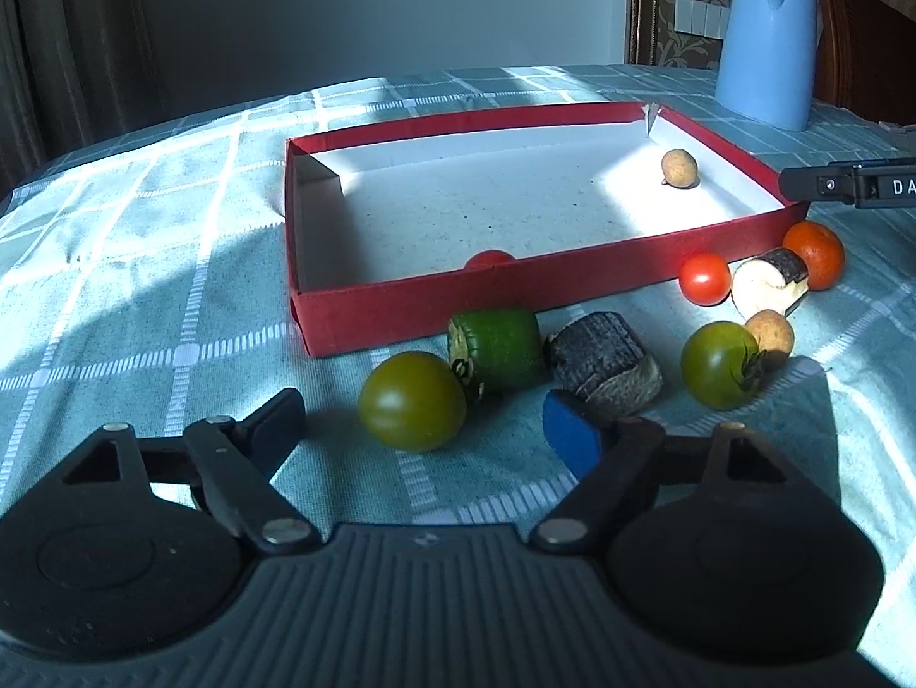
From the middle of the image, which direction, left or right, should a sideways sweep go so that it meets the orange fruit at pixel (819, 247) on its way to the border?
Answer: right
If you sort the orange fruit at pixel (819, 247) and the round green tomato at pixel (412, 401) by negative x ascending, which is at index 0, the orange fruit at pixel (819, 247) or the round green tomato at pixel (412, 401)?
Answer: the orange fruit
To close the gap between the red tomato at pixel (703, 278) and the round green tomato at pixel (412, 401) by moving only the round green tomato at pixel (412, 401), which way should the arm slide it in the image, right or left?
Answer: right
